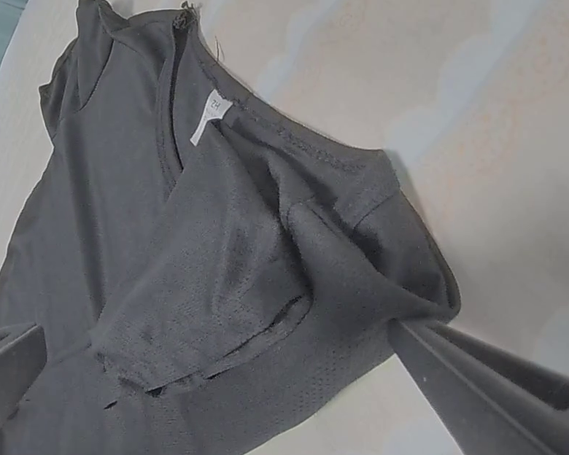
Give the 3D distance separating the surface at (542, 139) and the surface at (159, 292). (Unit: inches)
6.2in
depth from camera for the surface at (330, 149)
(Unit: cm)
14.3cm
